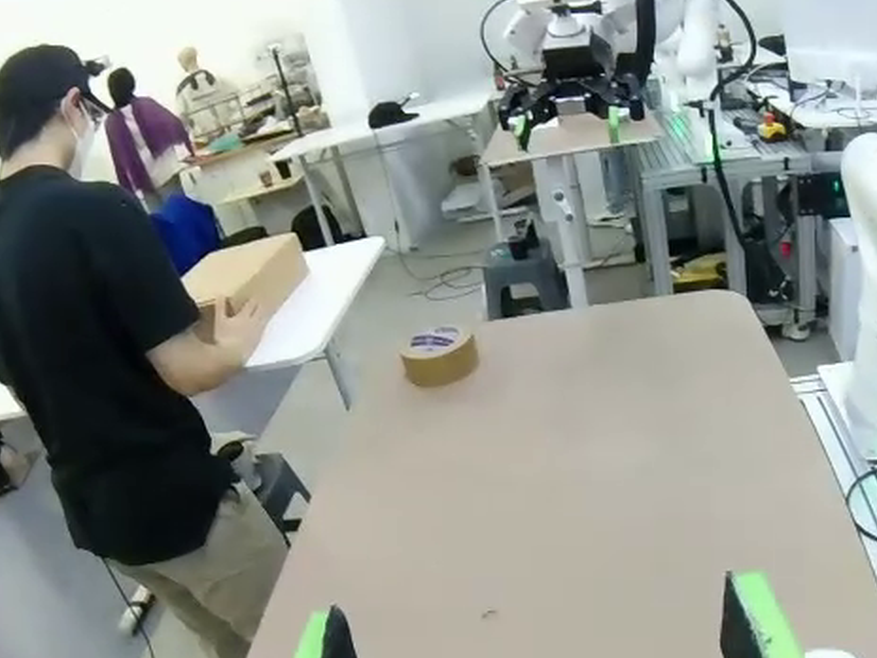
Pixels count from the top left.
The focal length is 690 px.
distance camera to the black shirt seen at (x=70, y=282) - 74.4 cm
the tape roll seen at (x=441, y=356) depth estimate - 93.2 cm
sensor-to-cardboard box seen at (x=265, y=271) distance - 135.9 cm
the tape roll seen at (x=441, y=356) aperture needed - 10.1 cm
